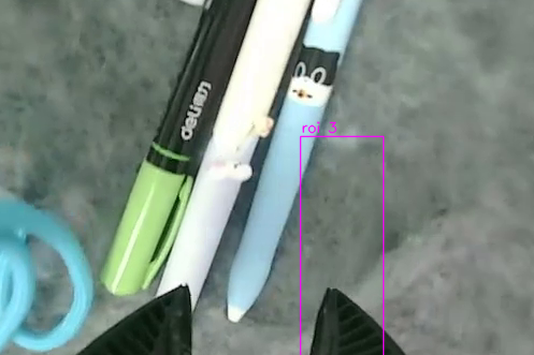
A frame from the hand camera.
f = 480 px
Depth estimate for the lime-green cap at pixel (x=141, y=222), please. 13.3cm
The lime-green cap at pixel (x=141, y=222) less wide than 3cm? Yes
